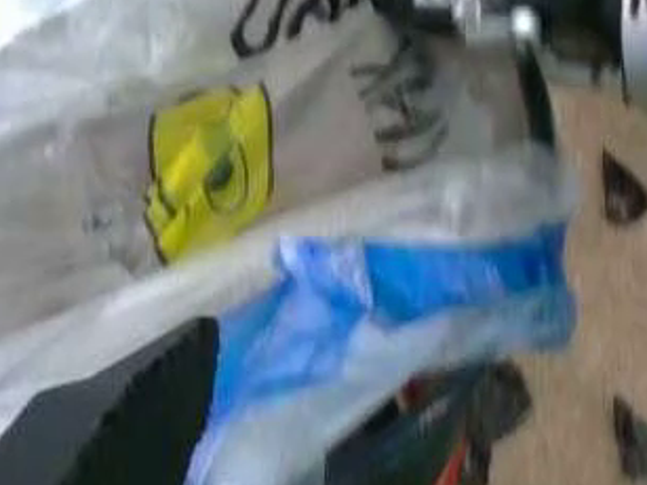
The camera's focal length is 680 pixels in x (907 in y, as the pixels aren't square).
(1) Work out how far the spot at (597, 104) is from the camera's viewpoint.
a. 35.9 centimetres b. 70.0 centimetres c. 18.4 centimetres d. 9.4 centimetres
Solution: b
(2) Which sits in front relative to the camera, the spot at (601, 180) or the spot at (496, 441)?
a. the spot at (496, 441) b. the spot at (601, 180)
Solution: a
(3) Range to the spot at (624, 233)?
a. 61.6 centimetres b. 131.5 centimetres c. 280.7 centimetres
Solution: a
(4) Out of the spot at (574, 133) and the spot at (572, 363), which is closer in?
a. the spot at (572, 363) b. the spot at (574, 133)
Solution: a
(5) Need depth of the spot at (631, 203) from the camera.
a. 63.0 centimetres b. 37.7 centimetres
Solution: a
(6) How far off is the spot at (574, 133) from the spot at (496, 441)?
a. 15.6 centimetres b. 8.7 centimetres c. 4.9 centimetres d. 28.1 centimetres
Solution: d
